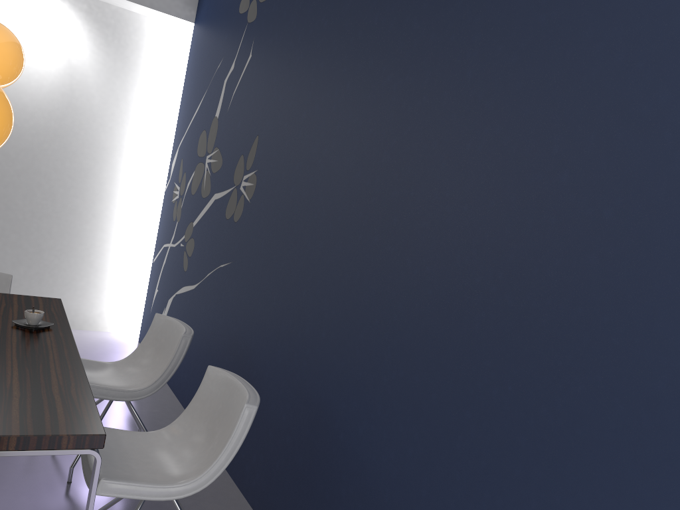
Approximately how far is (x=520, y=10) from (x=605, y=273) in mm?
922

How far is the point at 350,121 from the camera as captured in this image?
9.01 feet

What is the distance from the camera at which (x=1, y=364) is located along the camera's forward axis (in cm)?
224

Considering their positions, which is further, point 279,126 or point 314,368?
point 279,126

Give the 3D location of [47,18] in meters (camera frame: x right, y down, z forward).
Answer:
(-2.70, -2.18, 5.43)

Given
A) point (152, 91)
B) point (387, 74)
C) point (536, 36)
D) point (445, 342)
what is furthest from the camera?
point (152, 91)

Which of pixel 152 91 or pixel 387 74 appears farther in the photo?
pixel 152 91

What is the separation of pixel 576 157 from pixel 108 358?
15.1ft

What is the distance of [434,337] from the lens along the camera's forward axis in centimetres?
202

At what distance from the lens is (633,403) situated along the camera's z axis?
1.38 meters

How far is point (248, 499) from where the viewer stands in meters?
3.14

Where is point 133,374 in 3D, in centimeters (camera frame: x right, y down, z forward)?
(-118, 68, 338)

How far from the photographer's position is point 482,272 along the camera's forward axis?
186cm

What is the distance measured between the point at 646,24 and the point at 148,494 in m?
2.16

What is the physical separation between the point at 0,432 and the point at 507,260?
1.56 m

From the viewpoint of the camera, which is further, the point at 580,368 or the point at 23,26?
the point at 23,26

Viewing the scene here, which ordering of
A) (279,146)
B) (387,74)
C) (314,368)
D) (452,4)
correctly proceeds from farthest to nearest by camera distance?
(279,146)
(314,368)
(387,74)
(452,4)

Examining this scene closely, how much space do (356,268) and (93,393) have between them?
153cm

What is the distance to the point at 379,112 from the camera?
8.33ft

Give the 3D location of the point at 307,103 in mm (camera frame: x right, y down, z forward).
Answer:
(-179, -821, 3201)

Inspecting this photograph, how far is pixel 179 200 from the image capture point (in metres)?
5.29

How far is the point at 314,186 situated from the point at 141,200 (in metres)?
3.62

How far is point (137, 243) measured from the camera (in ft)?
20.0
